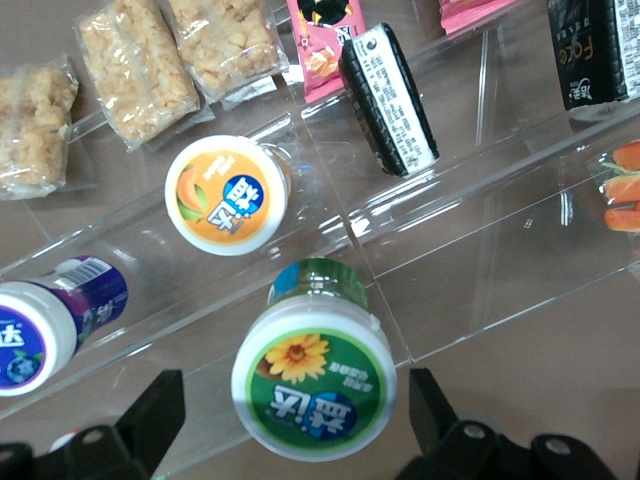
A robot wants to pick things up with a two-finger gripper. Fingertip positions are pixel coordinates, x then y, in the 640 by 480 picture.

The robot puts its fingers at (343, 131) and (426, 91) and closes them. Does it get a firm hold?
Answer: Yes

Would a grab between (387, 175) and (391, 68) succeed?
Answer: No

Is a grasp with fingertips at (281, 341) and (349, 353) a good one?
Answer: No

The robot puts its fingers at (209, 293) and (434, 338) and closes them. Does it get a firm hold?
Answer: Yes

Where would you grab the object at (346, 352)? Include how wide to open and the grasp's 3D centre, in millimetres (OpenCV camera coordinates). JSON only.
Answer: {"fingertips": [[218, 345], [411, 348]], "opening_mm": 77, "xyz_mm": [-4, 42, 153]}

